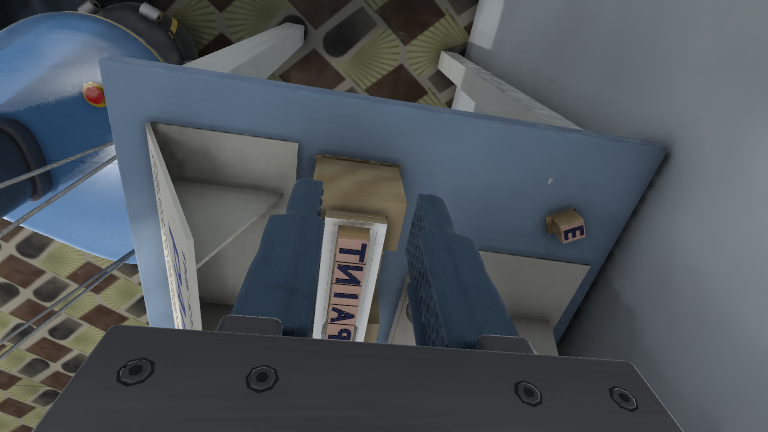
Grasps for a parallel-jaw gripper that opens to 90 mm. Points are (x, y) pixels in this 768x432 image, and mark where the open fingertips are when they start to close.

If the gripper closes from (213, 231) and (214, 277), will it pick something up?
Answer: No

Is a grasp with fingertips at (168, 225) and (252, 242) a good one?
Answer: Yes

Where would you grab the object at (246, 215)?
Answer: [[183, 254], [243, 257]]

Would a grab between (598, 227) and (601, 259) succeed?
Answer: No

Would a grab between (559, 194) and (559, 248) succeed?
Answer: Yes

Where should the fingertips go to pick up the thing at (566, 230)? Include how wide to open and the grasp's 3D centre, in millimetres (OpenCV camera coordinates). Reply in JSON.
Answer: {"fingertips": [[527, 228], [598, 218]], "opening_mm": 70, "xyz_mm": [174, 7, 367]}

